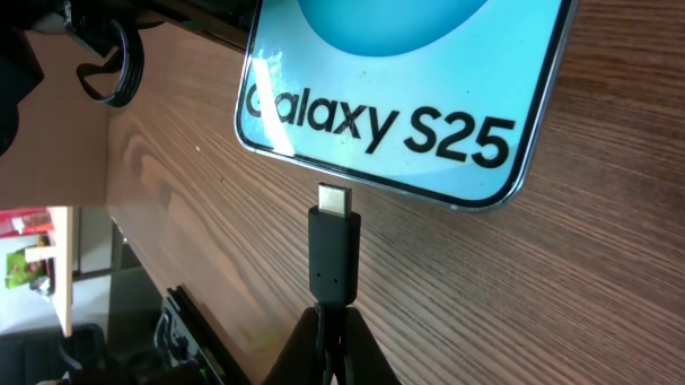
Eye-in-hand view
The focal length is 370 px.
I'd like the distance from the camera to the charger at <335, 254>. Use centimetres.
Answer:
I'd estimate 9 cm.
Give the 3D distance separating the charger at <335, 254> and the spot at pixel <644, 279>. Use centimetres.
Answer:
Somewhere around 15 cm.
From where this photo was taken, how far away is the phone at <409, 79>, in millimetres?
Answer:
Estimated at 71 mm.
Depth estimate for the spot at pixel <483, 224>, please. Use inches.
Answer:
Its depth is about 8 in.
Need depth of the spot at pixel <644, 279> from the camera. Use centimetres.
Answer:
16 cm or so.
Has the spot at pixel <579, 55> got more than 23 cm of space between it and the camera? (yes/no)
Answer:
No
